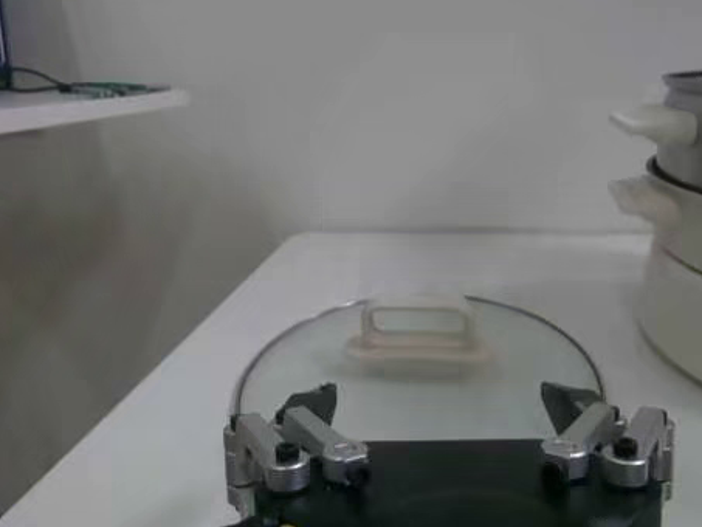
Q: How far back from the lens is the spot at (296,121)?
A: Approx. 74.3 centimetres.
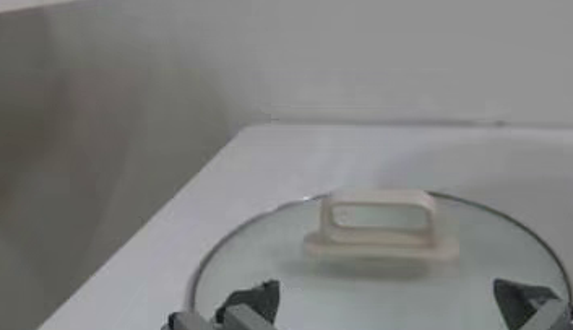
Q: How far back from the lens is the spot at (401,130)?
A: Approx. 71.7 centimetres.
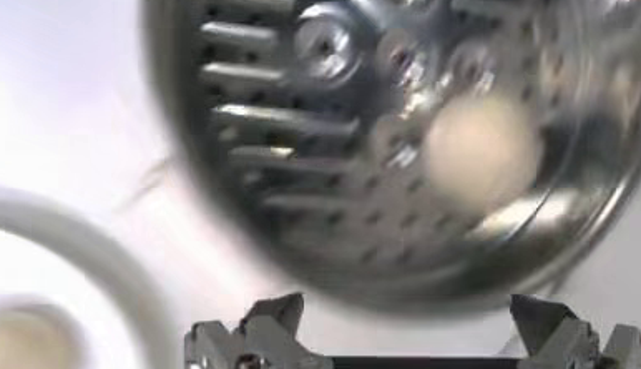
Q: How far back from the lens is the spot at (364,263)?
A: Approx. 35.2 centimetres.
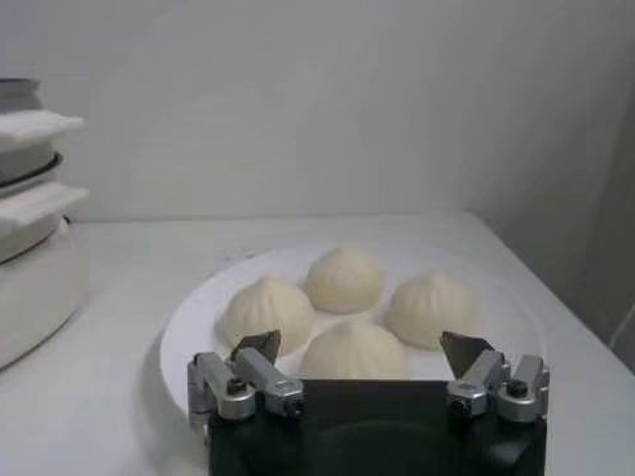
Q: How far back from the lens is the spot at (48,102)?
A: Approx. 63.7 centimetres.
